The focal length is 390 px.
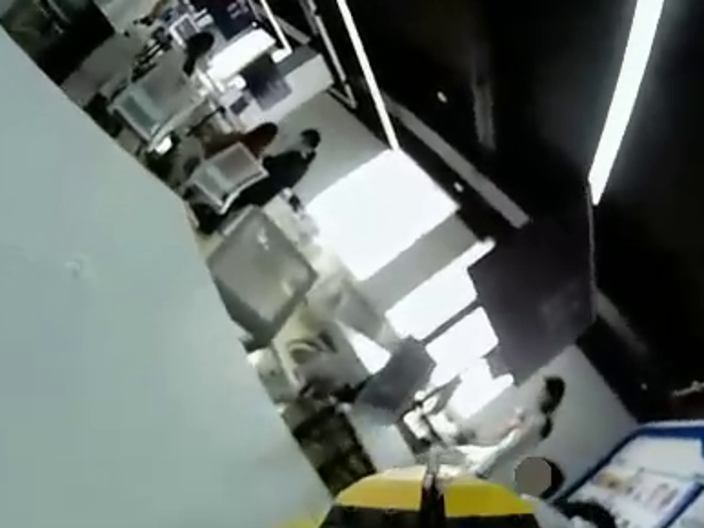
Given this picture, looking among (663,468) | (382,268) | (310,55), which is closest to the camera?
(663,468)

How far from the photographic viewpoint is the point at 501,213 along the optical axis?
4189mm

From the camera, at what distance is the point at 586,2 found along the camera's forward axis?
1566 mm

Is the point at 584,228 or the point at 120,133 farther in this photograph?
the point at 120,133

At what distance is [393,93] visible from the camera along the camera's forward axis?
192.97 inches

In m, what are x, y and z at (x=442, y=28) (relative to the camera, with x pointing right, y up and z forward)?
(0.716, 2.196, 3.016)

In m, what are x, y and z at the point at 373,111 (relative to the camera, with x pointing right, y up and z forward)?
(0.267, 2.436, 5.868)

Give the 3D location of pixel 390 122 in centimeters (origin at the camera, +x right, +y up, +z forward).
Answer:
(48.1, 202.0, 526.0)

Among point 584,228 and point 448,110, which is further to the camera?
point 448,110

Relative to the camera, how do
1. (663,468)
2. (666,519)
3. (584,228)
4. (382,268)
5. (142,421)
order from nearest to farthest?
(142,421), (584,228), (666,519), (663,468), (382,268)

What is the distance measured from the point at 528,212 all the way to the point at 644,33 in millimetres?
2818

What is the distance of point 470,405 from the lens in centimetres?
386.2

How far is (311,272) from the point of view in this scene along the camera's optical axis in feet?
5.322

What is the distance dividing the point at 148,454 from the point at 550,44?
291.2 cm

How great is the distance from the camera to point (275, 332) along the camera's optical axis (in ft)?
5.149

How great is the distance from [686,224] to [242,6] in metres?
3.746

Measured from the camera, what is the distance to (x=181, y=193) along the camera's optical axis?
125.19 inches

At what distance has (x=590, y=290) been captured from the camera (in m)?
0.972

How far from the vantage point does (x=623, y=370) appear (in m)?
3.377

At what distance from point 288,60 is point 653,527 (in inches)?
285.64

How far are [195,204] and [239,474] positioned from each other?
321.5 centimetres

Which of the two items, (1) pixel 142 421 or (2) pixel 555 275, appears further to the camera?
(2) pixel 555 275

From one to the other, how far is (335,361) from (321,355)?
0.424 ft
